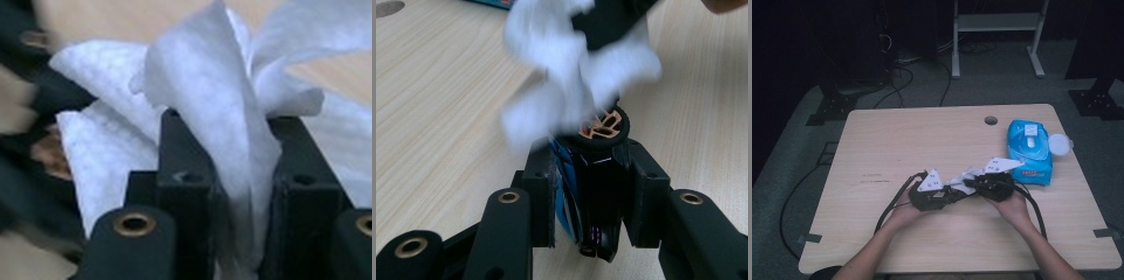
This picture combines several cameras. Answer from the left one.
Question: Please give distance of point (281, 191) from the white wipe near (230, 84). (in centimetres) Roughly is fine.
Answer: 2 centimetres

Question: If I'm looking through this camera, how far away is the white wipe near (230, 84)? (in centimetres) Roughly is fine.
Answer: 9 centimetres

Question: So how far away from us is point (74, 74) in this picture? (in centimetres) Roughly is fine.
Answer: 12 centimetres

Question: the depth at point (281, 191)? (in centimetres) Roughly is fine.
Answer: 8 centimetres

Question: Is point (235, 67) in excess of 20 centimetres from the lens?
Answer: nope

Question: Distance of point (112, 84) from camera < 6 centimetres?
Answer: nope

